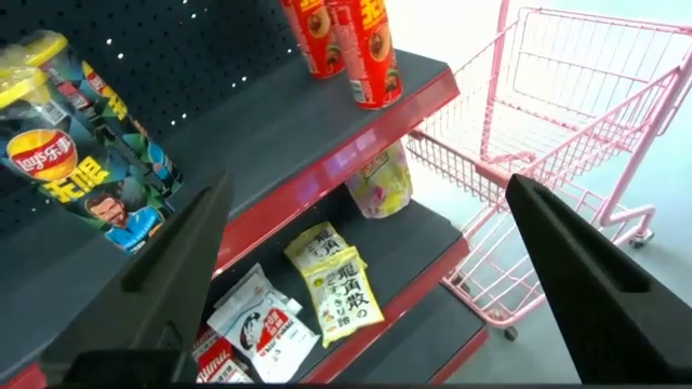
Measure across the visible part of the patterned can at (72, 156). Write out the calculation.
Actual size ≈ 6.2 cm
Opposite edges: (39, 189), (94, 135)
Apparent size = √((94 - 39)² + (189 - 135)²) = 77 px
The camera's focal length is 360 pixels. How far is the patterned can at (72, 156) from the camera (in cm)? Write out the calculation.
Distance = focal length × actual size / apparent size = 360 × 6.2 / 77 = 29.0 cm
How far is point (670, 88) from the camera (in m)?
0.67
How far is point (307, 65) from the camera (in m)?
0.64
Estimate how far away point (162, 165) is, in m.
0.47
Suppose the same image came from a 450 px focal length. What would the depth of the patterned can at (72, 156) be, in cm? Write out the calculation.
Distance = focal length × actual size / apparent size = 450 × 6.2 / 77 = 36.2 cm
